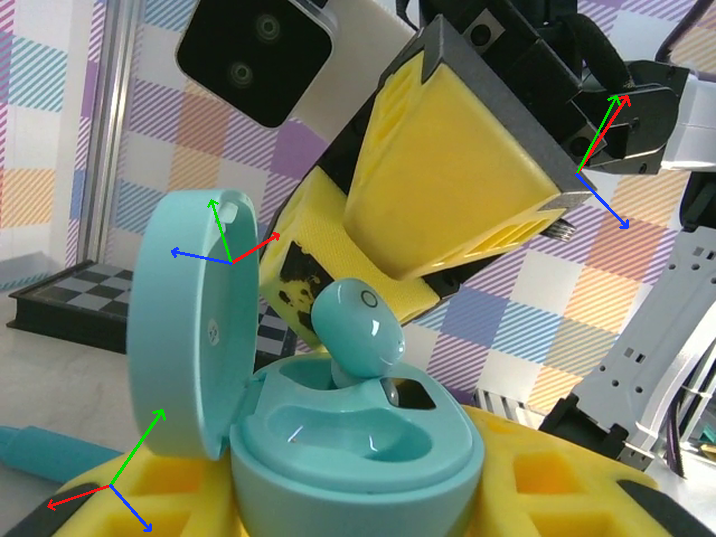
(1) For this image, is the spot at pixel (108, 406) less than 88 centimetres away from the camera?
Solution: yes
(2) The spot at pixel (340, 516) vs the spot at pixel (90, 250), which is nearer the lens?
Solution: the spot at pixel (340, 516)
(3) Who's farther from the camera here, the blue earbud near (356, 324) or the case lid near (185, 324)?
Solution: the blue earbud
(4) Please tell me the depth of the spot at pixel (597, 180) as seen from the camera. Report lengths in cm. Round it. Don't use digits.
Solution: sixty-five centimetres
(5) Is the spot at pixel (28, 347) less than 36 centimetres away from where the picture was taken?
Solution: no
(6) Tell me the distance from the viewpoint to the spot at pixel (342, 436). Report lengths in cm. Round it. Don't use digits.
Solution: seven centimetres
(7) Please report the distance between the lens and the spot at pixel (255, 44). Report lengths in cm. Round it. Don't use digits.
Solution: fourteen centimetres
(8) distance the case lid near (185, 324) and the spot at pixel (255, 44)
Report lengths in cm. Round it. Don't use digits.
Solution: twelve centimetres
